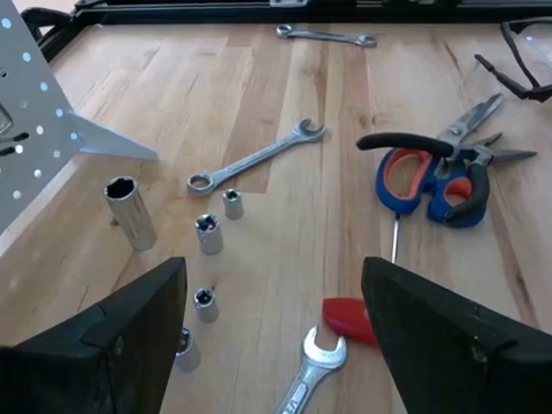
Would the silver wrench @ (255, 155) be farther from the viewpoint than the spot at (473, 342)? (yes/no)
yes
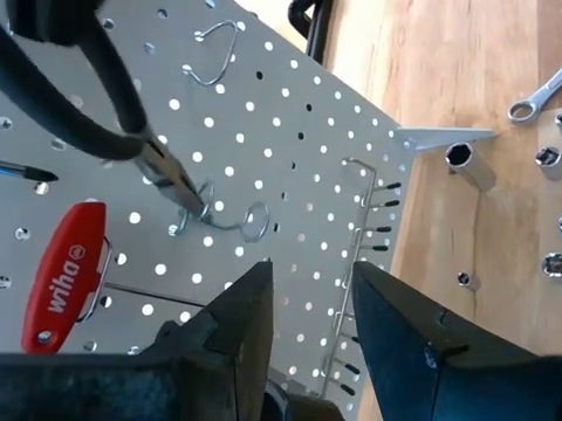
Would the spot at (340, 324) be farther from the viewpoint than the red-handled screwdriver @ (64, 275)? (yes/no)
yes
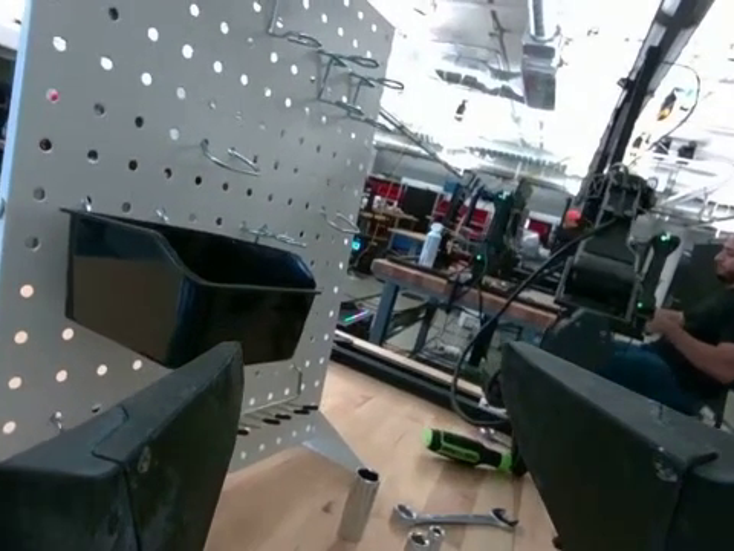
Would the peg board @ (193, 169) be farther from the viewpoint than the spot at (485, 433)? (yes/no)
no
